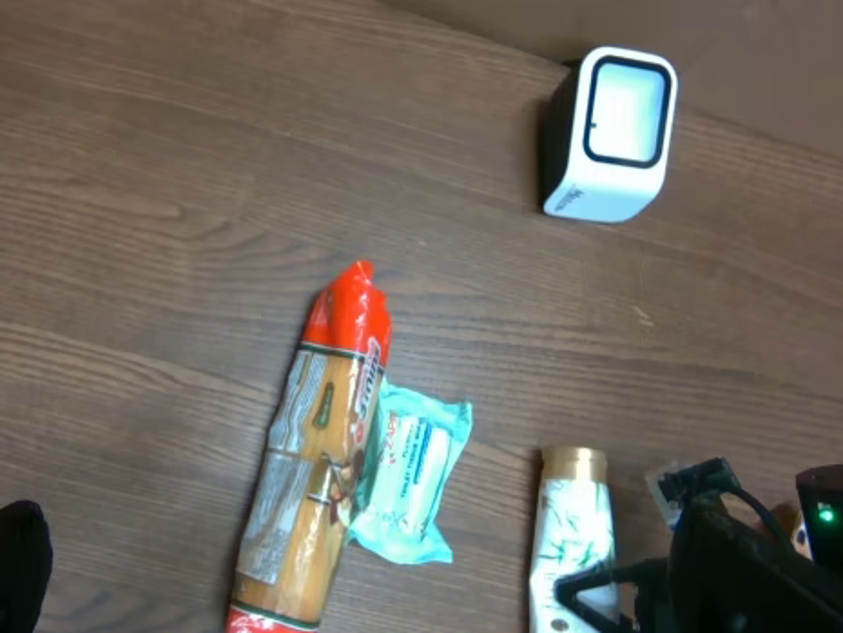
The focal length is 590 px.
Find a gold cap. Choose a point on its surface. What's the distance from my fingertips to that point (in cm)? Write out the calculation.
Where the fingertips would meet: pixel (345, 536), depth ≈ 9.5 cm
Gold cap: pixel (575, 463), depth ≈ 44.9 cm
Forward = object depth − fingertip depth = 44.9 − 9.5 = 35.4 cm
Right of the fingertips ≈ 17.2 cm
Down from the fingertips ≈ 6.9 cm
Distance = √(forward² + right² + down²) = √(35.4² + 17.2² + 6.9²) = 40.0 cm
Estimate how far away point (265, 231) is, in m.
0.479
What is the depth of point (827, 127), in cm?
58.8
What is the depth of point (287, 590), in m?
0.370
